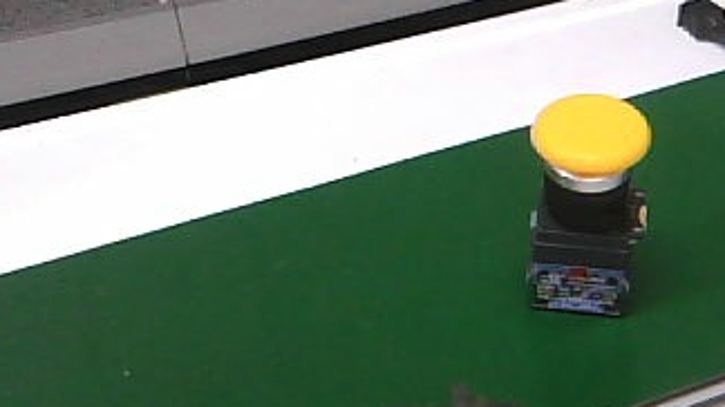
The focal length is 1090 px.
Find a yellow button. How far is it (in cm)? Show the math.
Pixel: (582, 133)
Edge pixels: (531, 135), (650, 135)
Size in the image = 650 − 531 = 119 px
True size ≈ 3.7 cm
Distance from the camera = focal length × true size ÷ size in the image = 1090 × 3.7 ÷ 119 = 33.9 cm
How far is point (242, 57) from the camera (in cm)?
61.8
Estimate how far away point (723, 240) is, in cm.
41.7
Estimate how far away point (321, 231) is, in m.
0.43
